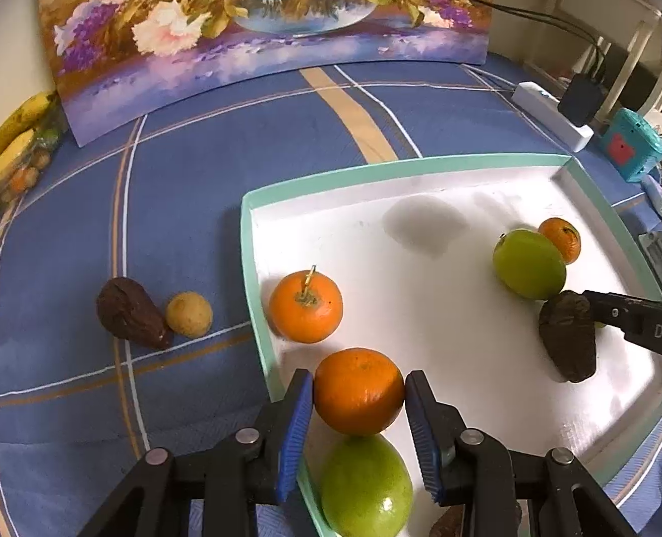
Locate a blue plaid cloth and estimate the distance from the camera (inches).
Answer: (174, 204), 8.1 inches
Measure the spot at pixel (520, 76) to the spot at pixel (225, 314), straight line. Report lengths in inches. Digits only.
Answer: 22.3
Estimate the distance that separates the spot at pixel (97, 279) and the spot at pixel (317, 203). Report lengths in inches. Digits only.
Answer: 6.6
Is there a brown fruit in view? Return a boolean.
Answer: true
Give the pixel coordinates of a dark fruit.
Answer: (131, 312)
